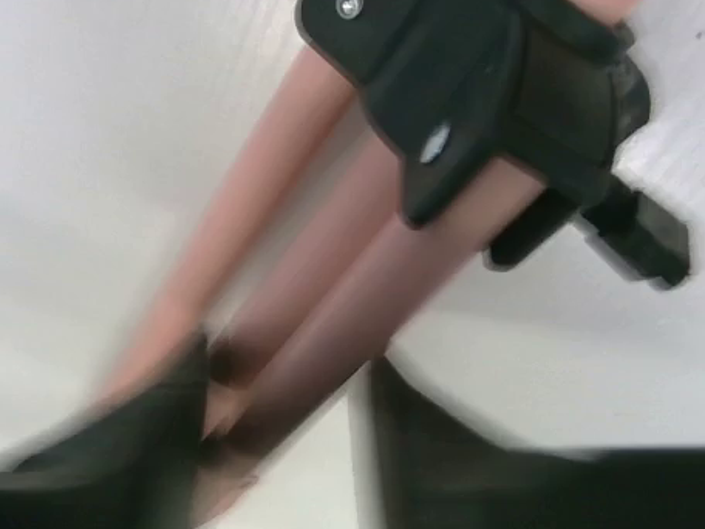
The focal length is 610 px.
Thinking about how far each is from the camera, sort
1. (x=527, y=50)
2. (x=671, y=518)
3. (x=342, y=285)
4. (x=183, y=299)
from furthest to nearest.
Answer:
(x=183, y=299) > (x=342, y=285) > (x=527, y=50) > (x=671, y=518)

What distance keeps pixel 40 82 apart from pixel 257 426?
0.100 metres

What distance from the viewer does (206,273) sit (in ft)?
0.482

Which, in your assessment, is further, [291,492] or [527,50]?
[291,492]

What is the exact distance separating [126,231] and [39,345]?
7.4 cm

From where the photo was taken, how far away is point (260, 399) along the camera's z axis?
0.121 m

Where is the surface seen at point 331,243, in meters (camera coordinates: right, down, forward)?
(-0.004, -0.004, 0.115)

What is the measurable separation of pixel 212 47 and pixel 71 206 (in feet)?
0.223

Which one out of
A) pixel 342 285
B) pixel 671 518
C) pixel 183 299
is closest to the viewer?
pixel 671 518

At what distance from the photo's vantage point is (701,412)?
0.552 ft

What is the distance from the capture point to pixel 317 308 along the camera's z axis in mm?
114

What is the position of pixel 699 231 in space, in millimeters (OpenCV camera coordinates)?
(76, -7, 137)

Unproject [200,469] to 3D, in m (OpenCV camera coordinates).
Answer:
(-0.030, 0.040, 0.117)

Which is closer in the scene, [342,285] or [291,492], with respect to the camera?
[342,285]

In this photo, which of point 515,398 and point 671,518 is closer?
point 671,518

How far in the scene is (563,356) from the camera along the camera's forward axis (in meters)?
0.166

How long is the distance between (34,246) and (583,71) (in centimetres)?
16.2

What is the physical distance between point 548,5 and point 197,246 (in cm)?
9.5

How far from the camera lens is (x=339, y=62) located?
0.100 meters

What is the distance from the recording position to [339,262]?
11.4cm

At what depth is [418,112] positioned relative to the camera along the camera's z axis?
8.9cm

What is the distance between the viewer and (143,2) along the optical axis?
0.129m

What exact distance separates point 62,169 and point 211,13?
0.065 m
